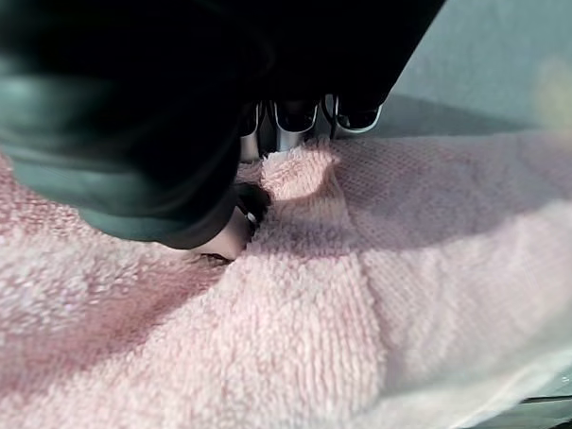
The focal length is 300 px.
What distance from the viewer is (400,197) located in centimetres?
10.2

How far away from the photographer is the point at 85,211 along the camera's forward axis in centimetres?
6.1

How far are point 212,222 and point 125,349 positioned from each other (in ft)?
0.13

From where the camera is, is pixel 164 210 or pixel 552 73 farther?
pixel 552 73

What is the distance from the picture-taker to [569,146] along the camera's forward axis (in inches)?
5.58

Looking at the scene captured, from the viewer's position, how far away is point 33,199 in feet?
0.24

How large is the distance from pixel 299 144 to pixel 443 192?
0.05 metres

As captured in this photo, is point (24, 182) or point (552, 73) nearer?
point (24, 182)

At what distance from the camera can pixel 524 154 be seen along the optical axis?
13.0 cm

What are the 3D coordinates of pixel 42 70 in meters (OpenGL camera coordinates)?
(-0.033, 0.020, -0.039)

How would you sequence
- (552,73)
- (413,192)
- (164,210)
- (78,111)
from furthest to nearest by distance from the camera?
1. (552,73)
2. (413,192)
3. (164,210)
4. (78,111)

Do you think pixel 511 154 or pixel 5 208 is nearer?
pixel 5 208

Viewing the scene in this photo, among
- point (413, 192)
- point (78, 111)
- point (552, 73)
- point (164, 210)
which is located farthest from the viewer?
point (552, 73)

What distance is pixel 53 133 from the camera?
0.146 ft

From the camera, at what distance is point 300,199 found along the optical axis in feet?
0.31

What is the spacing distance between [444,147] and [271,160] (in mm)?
64

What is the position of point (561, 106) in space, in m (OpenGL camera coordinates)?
(0.136, 0.054, -0.158)

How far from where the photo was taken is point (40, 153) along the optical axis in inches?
1.85

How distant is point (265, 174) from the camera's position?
0.10 meters

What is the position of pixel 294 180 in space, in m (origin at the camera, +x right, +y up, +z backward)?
(0.003, 0.011, -0.097)

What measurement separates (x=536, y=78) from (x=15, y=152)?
0.653 feet

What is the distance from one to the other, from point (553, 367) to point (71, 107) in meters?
0.22

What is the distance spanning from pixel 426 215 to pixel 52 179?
0.337ft
